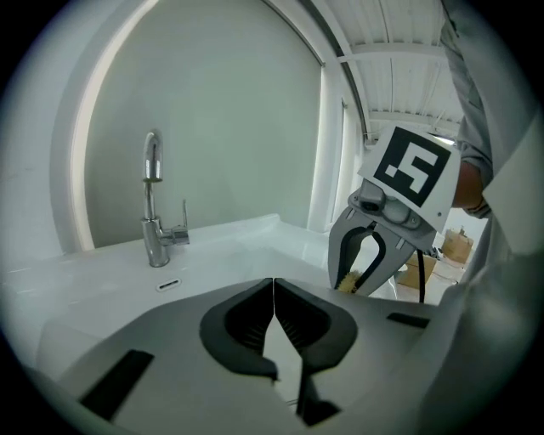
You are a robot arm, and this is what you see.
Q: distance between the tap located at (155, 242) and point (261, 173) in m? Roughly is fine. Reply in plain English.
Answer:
I get 0.59 metres.
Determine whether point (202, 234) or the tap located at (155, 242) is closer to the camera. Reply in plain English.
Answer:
Pretty sure it's the tap located at (155, 242).
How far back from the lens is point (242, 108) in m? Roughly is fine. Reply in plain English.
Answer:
0.49 metres.
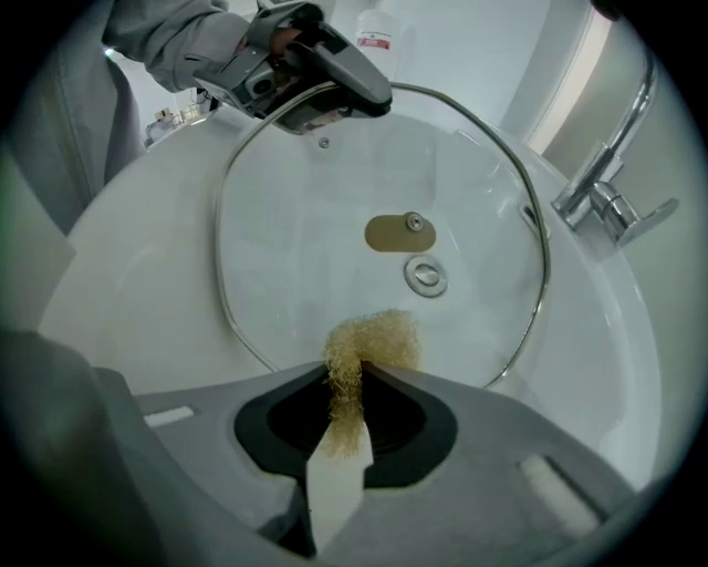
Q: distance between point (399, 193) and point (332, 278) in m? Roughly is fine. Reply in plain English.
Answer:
I get 0.22 metres.
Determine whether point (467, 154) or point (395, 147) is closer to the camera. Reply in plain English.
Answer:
Pretty sure it's point (467, 154).
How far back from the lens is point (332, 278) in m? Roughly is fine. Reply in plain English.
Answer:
0.20 metres.
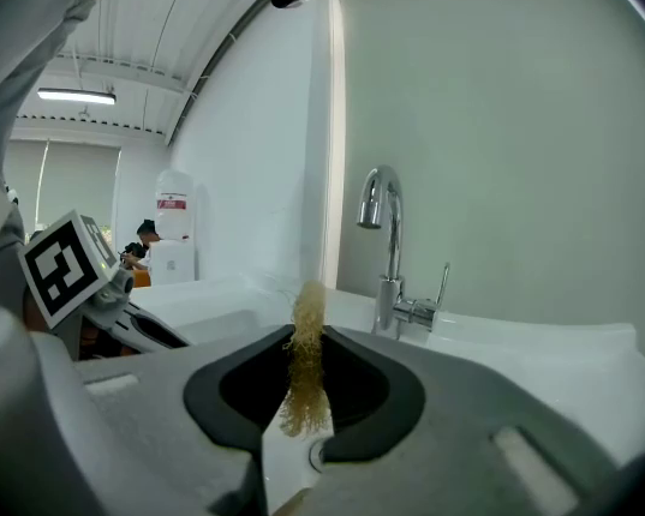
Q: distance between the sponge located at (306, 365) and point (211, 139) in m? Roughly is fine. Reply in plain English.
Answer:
I get 1.40 metres.
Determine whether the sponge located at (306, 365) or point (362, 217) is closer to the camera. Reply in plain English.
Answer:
Pretty sure it's the sponge located at (306, 365).
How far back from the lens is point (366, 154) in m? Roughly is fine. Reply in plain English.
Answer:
0.49 metres.
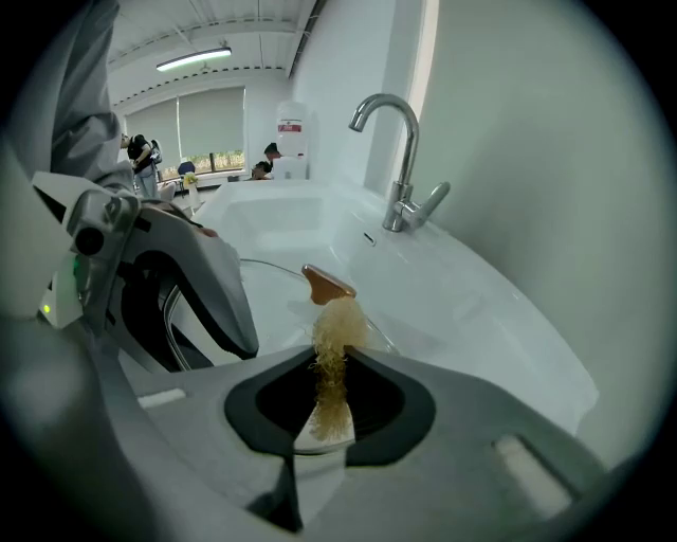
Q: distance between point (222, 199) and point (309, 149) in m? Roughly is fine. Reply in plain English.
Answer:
I get 1.15 metres.
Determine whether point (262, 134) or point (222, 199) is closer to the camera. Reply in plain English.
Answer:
Pretty sure it's point (222, 199).
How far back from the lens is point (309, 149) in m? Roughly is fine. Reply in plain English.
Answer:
1.22 metres.
